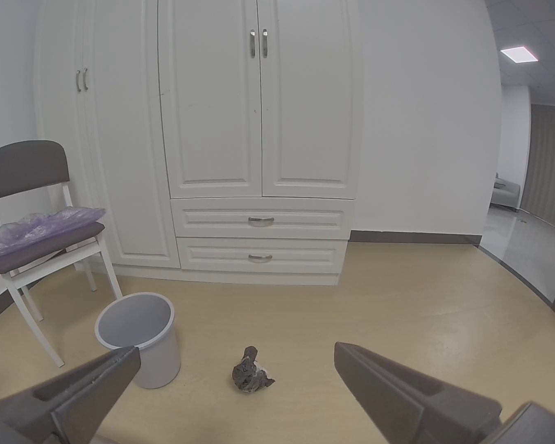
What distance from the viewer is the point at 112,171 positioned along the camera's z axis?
77.5 cm

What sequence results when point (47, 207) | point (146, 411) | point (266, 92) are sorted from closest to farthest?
point (146, 411) → point (266, 92) → point (47, 207)

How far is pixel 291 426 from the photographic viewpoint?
1.379 ft

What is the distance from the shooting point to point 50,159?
55.8cm

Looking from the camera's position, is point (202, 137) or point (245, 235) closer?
point (202, 137)

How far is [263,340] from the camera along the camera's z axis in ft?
2.319

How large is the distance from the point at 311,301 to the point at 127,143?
108.5cm

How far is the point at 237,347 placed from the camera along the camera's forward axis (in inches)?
26.17

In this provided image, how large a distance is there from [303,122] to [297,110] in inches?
1.92

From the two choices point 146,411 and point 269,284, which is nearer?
point 146,411

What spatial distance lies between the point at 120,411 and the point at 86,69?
4.410ft

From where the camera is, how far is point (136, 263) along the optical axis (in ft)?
3.103

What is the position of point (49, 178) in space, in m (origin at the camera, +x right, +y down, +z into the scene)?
(-0.927, -0.216, 0.564)

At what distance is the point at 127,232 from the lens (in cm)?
88.1

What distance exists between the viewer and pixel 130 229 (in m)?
0.879

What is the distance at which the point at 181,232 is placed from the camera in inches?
35.52

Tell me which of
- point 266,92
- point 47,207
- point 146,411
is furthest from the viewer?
point 47,207

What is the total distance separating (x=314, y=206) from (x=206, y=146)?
0.498m

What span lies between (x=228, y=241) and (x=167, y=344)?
1.773 feet

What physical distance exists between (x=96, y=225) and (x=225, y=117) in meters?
0.615

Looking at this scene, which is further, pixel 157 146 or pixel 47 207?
pixel 47 207

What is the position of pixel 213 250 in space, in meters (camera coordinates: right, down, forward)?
(-0.295, 0.132, 0.946)

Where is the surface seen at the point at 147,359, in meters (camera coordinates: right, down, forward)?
(-0.311, 0.340, 0.393)
